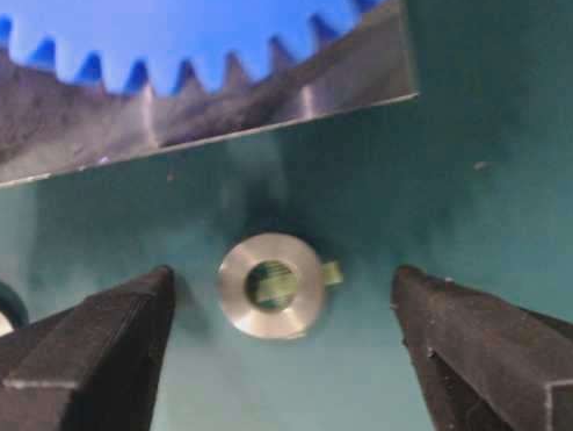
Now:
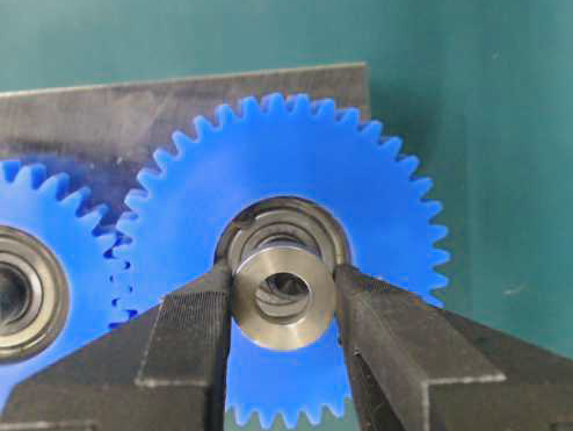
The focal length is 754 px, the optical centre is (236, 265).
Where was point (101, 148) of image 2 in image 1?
out of view
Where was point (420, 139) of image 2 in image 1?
out of view
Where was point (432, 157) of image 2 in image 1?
out of view
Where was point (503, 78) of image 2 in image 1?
out of view
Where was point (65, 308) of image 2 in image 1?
out of view
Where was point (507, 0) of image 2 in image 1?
out of view
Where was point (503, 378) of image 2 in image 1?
on the gripper
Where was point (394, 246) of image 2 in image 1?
out of view
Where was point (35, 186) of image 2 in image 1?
out of view
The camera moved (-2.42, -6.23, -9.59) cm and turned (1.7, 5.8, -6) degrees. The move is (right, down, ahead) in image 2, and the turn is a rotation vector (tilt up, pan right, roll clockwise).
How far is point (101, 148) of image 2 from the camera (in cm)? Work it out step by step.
Same point in image 1: out of view, so can't triangulate
Estimated depth ~ 20.8 cm
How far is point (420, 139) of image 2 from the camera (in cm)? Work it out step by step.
Same point in image 1: out of view, so can't triangulate
Estimated depth ~ 24.6 cm
